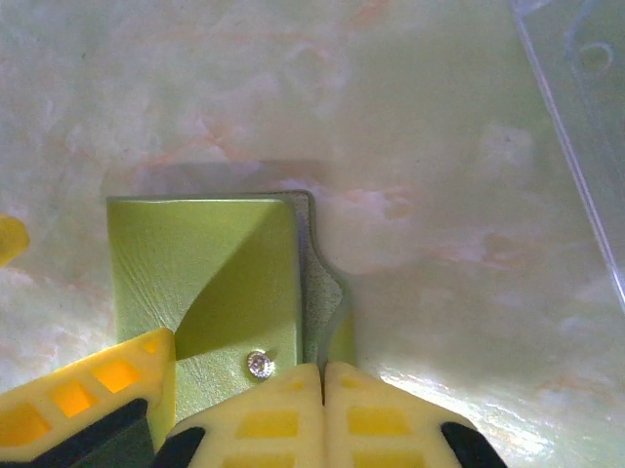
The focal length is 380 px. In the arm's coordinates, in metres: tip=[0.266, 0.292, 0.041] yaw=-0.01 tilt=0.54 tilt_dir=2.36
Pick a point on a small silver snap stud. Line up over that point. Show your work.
Small silver snap stud: at (258, 364)
Going straight down, the gripper lands at: (357, 345)
Error right in the image ≈ -0.029 m
Error up in the image ≈ -0.005 m
Image right, in the arm's axes = (cos(yaw), sin(yaw)) = (cos(-0.01), sin(-0.01)) = (1.000, -0.010)
Image up, in the arm's axes = (-sin(yaw), cos(yaw)) = (0.010, 1.000)
Move = error right · image right + error up · image up = -0.029 · (1.000, -0.010) + (-0.005) · (0.010, 1.000) = (-0.029, -0.005) m
Goal = tip + move = (0.266, 0.292) + (-0.029, -0.005) = (0.237, 0.287) m
Length of the move = √((-0.029)² + (-0.005)²) = 0.029 m
Lined up before the move (within 0.02 m)? 0.029 ≥ 0.02, so no
